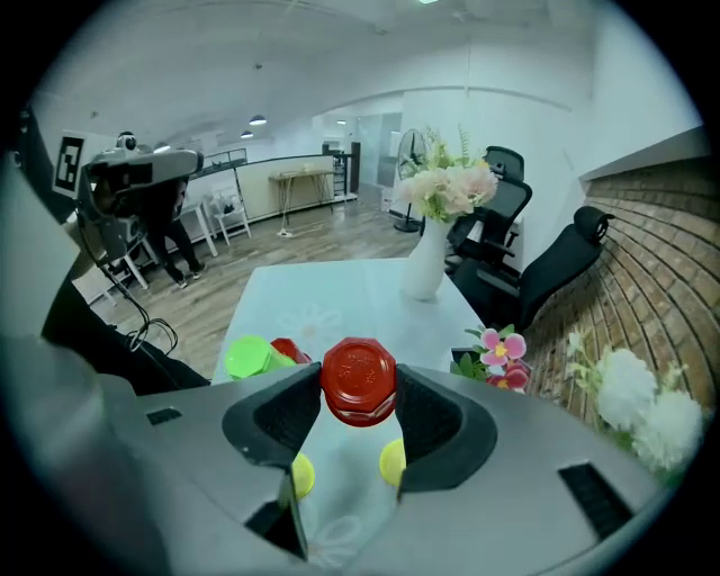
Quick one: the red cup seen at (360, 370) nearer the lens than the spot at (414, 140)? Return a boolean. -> true
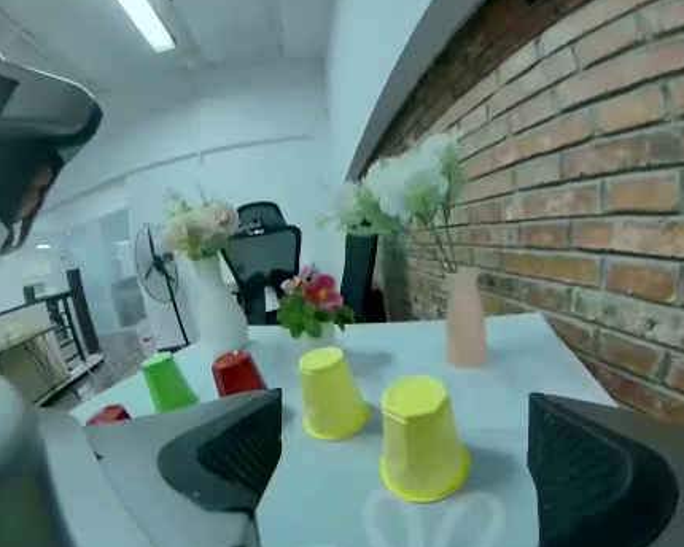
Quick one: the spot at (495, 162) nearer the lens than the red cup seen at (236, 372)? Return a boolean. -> false
